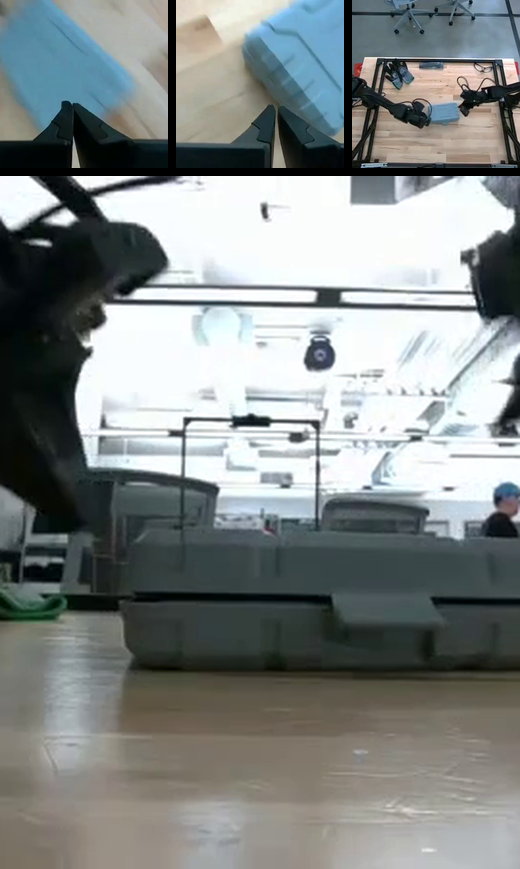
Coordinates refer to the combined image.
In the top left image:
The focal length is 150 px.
Relative to the camera, the blue cloth at pixel x=64, y=60 sits at a depth of 24 centimeters.
The spot at x=48, y=30 lies at a distance from the blue cloth at pixel x=64, y=60 of about 7 centimeters.
The spot at x=128, y=75 lies at roughly 21 centimeters from the camera.
Seen from the camera, the spot at x=6, y=108 lies at a depth of 25 centimeters.
The vector from the spot at x=31, y=30 to the spot at x=24, y=17 has a length of 3 centimeters.
The spot at x=24, y=17 sits 28 centimeters from the camera.
Looking at the spot at x=118, y=55 and the spot at x=31, y=30, the camera sits closer to the spot at x=118, y=55.
The z-distance from the camera to the spot at x=48, y=30 is 26 centimeters.
